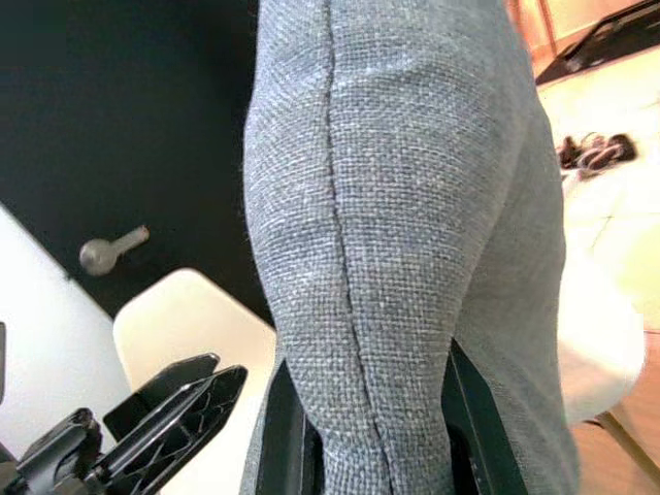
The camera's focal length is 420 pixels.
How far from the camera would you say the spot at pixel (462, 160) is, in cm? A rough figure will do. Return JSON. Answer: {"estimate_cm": 7}
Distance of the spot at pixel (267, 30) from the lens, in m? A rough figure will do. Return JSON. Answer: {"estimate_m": 0.08}
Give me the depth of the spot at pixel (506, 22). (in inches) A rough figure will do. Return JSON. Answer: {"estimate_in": 4}
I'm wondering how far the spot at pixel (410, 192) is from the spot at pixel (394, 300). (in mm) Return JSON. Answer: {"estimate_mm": 17}
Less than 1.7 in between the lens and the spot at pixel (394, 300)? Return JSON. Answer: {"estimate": false}
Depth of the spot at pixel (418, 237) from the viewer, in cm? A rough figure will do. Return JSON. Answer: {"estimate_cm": 6}
